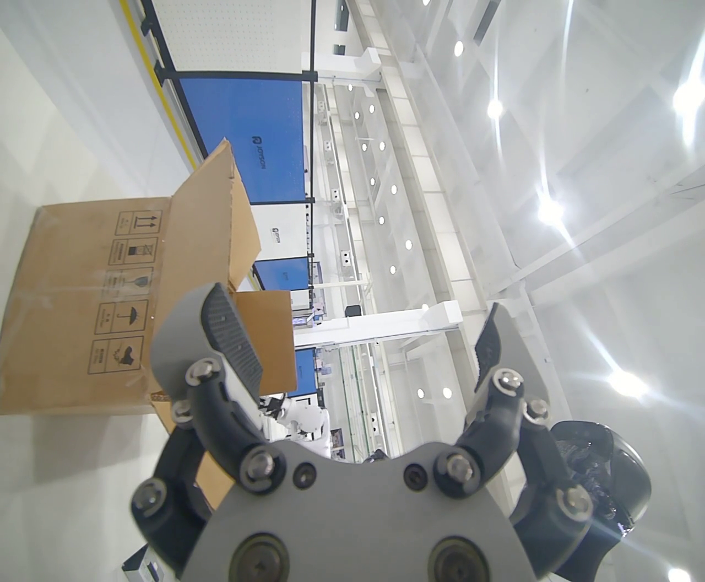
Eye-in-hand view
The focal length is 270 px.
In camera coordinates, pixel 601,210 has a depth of 340 cm.
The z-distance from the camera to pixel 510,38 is 412 cm.
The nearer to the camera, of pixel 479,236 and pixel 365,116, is pixel 479,236.
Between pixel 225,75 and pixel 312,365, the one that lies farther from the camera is pixel 312,365.
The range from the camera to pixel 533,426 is 8 cm.
